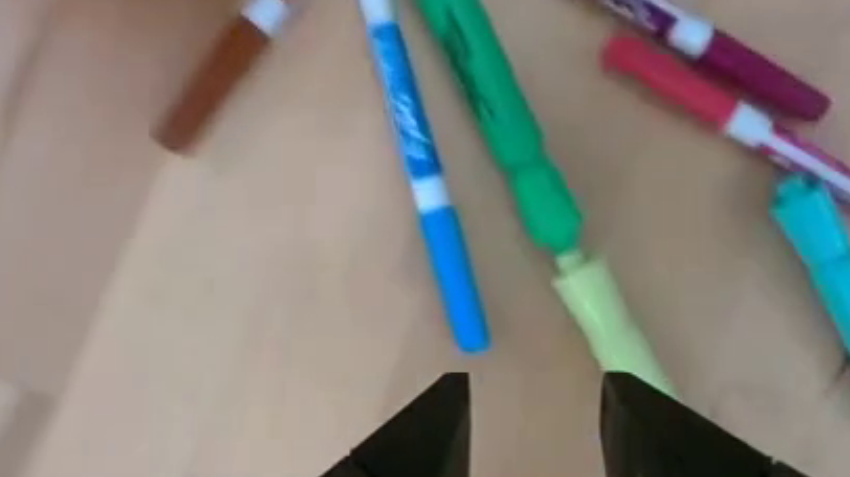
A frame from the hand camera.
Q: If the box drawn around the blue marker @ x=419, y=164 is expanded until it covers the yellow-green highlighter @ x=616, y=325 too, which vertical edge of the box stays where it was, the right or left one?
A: Left.
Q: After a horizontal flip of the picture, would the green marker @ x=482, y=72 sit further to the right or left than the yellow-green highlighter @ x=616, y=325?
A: Right.
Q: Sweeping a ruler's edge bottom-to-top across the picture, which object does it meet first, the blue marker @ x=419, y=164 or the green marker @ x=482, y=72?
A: The blue marker.
